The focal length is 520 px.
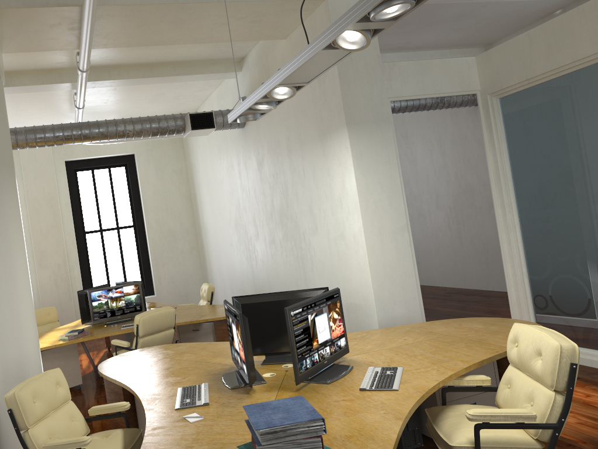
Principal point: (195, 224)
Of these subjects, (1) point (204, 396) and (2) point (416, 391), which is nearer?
(2) point (416, 391)

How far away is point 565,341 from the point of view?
9.14 feet

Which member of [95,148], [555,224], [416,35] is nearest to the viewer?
[555,224]

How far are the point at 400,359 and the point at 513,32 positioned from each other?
750 cm

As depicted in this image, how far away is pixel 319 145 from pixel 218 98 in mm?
3650

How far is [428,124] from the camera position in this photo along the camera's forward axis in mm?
10921

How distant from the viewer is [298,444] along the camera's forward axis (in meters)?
2.29

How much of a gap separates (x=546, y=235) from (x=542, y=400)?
3353 mm

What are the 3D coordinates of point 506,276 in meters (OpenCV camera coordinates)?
(3.53, 0.59, 5.89)

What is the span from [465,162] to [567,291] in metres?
5.32

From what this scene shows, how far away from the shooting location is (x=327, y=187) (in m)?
6.03

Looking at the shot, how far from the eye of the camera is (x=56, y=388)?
149 inches

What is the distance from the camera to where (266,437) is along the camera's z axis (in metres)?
2.26

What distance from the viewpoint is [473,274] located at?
33.7 ft

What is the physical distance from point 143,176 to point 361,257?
7172mm

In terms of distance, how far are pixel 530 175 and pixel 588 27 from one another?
1524mm

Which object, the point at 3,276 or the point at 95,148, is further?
the point at 95,148

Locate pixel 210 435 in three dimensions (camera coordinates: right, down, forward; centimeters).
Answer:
(8, 116, 287)

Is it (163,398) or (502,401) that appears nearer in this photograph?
(502,401)

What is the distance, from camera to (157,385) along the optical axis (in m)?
4.02

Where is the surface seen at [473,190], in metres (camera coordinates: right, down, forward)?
(5.36, -0.65, 9.98)

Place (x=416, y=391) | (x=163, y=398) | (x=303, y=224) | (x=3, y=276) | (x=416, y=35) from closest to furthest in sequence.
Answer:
(x=416, y=391) < (x=163, y=398) < (x=3, y=276) < (x=303, y=224) < (x=416, y=35)

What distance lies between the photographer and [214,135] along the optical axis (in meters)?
9.88
